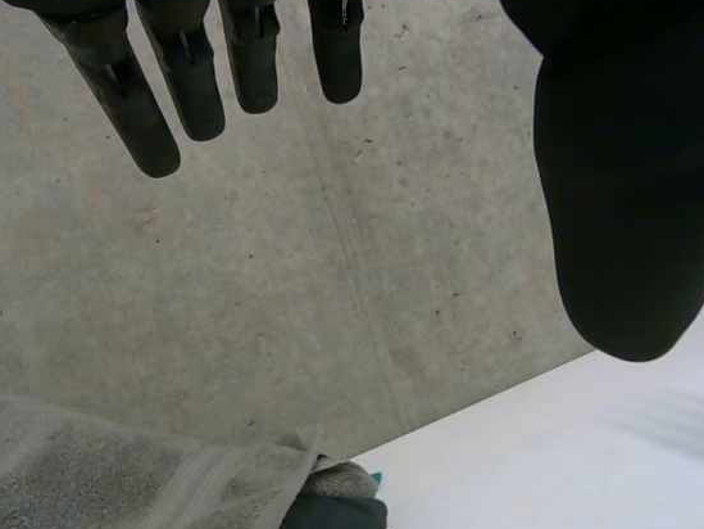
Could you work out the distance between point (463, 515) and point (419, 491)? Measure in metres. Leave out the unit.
0.079
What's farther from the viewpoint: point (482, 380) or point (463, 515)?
point (482, 380)
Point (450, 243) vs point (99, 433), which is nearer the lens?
point (99, 433)
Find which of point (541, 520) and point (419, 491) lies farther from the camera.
point (419, 491)
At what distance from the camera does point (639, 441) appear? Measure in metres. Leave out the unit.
0.516
